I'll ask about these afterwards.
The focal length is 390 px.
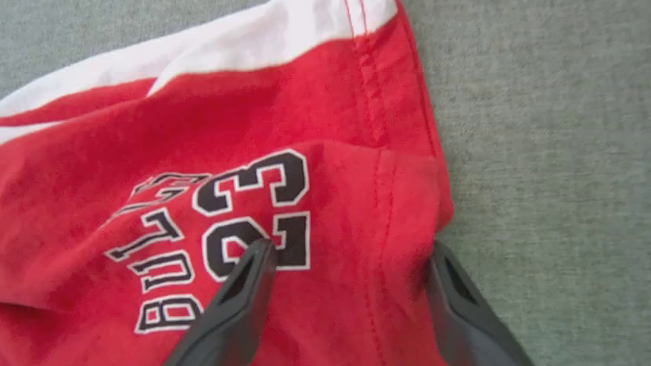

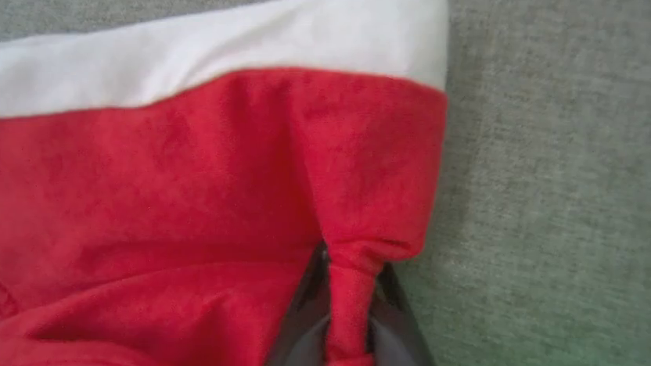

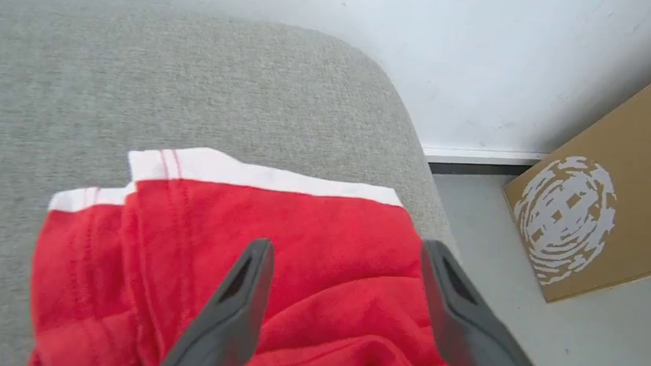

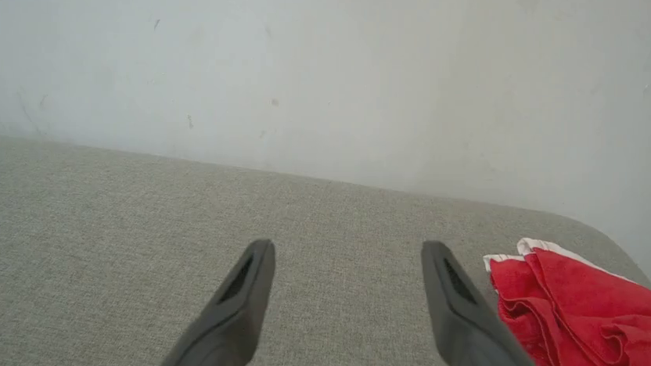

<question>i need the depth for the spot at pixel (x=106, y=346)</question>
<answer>Approximately 22.6 cm.</answer>
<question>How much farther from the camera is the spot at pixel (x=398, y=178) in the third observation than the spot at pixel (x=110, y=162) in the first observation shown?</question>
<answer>12.1 cm.</answer>
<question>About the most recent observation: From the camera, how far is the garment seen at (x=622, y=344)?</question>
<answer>Approximately 20.7 cm.</answer>
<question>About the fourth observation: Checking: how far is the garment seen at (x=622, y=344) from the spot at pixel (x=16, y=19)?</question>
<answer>Approximately 72.8 cm.</answer>
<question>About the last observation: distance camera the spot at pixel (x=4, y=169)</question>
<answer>Approximately 39.3 cm.</answer>
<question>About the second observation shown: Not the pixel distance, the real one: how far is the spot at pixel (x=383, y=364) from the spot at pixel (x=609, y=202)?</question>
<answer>Approximately 6.3 cm.</answer>
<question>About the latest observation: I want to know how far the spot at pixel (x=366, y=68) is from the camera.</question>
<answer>Approximately 49.1 cm.</answer>
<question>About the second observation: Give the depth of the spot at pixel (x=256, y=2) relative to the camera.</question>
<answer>Approximately 11.4 cm.</answer>
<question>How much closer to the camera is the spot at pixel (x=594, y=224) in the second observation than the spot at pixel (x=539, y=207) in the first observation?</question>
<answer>3.1 cm.</answer>
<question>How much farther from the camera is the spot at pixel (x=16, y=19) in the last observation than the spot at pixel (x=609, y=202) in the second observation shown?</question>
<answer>44.1 cm.</answer>
